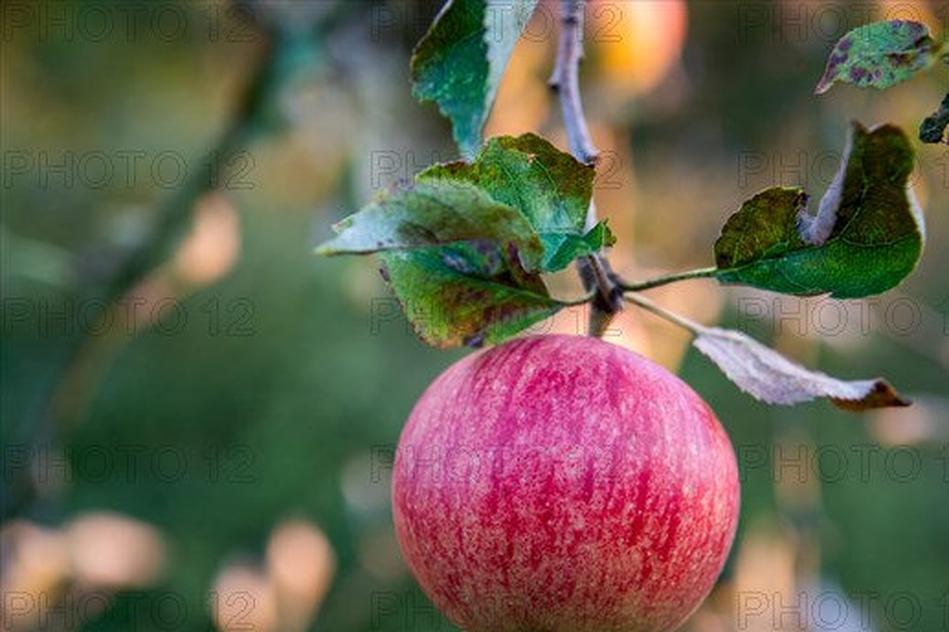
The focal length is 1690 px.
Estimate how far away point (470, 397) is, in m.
0.371
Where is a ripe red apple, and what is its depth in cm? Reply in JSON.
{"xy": [566, 495], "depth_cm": 35.6}
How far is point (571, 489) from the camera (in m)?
0.356
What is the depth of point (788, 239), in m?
0.354
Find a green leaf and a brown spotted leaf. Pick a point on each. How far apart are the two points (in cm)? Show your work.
Green leaf: pixel (434, 223), depth ≈ 32.4 cm
Brown spotted leaf: pixel (788, 375), depth ≈ 36.6 cm
Gap across the image ≈ 8.0 cm
Depth gap = 36.6 - 32.4 = 4.2 cm
Distance = √(gap across the image² + depth gap²) = √(8.0² + 4.2²) = 9.0 cm
